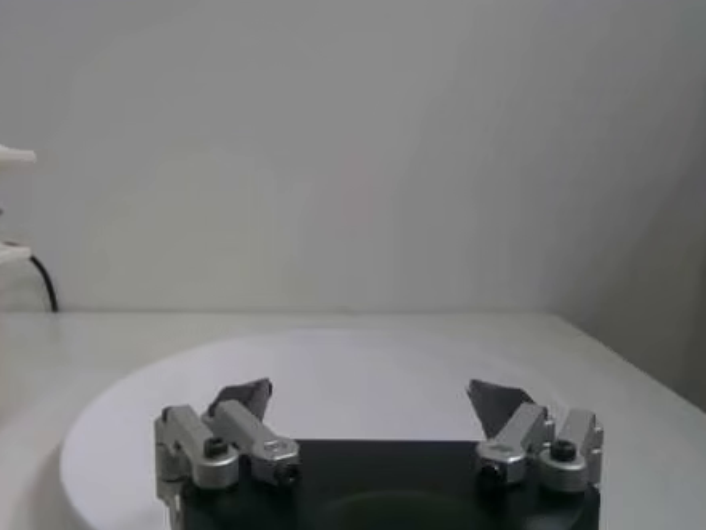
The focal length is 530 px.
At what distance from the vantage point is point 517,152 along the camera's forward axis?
25.31 inches

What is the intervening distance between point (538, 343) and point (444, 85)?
1.022ft

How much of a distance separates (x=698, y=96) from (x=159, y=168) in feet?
2.14

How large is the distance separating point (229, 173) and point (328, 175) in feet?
0.39

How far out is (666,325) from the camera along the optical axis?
0.70 metres

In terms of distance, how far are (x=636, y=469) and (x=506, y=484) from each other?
0.810ft

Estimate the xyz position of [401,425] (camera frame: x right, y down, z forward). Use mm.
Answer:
(33, 111, 368)

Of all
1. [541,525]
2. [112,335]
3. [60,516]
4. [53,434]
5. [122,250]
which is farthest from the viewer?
[122,250]

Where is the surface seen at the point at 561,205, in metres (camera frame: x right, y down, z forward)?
(0.258, -0.073, 0.661)

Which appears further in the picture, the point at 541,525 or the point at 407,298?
the point at 407,298

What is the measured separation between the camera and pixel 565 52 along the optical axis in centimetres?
62.1

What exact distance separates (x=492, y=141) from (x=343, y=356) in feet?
1.09

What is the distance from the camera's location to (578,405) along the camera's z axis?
0.42 meters

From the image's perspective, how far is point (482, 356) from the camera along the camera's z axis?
47.6 cm

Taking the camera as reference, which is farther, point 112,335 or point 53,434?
point 112,335

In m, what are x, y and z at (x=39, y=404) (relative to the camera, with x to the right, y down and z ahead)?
(-0.239, 0.106, 0.398)

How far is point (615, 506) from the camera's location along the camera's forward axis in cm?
29.8

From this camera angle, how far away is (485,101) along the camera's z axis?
62.8cm

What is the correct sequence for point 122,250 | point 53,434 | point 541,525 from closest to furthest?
point 541,525 → point 53,434 → point 122,250

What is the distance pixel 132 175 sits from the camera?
0.62 metres

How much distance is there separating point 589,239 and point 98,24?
641 millimetres

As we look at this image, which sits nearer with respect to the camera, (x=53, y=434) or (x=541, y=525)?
(x=541, y=525)

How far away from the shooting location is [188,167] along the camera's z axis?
625 mm
